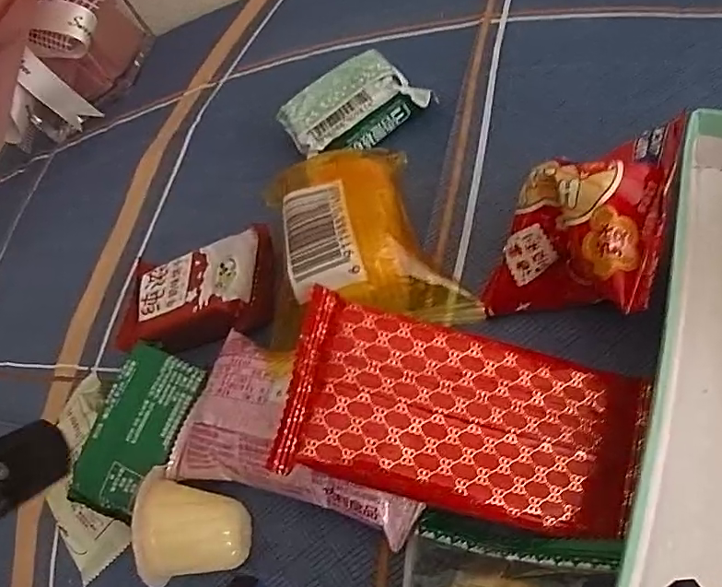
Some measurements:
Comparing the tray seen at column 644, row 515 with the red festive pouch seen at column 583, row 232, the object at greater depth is the red festive pouch.
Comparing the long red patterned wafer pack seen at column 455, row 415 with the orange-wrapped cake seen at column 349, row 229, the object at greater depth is the orange-wrapped cake.
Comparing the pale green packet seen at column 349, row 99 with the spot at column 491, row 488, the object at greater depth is the pale green packet seen at column 349, row 99.
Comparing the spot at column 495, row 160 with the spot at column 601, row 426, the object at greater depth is the spot at column 495, row 160.
